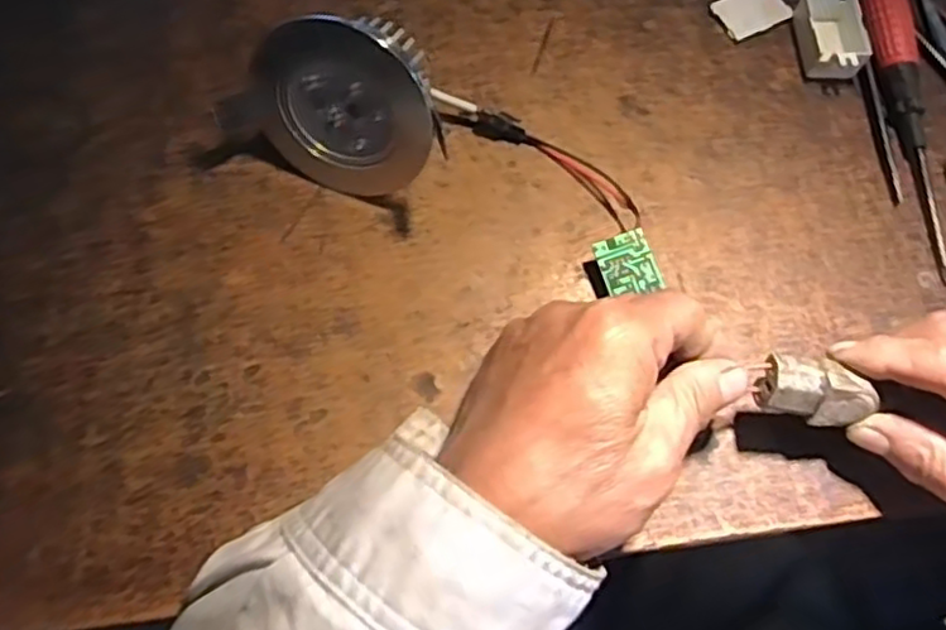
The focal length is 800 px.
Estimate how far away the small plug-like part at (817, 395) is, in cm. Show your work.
Edges: (762, 375), (880, 409)
Real size: about 4.8 cm
Size in the image = sqrt((880 - 762)^2 + (409 - 375)^2) = 123 px
Distance = focal length * real size / size in the image = 800 * 4.8 / 123 = 31.2 cm
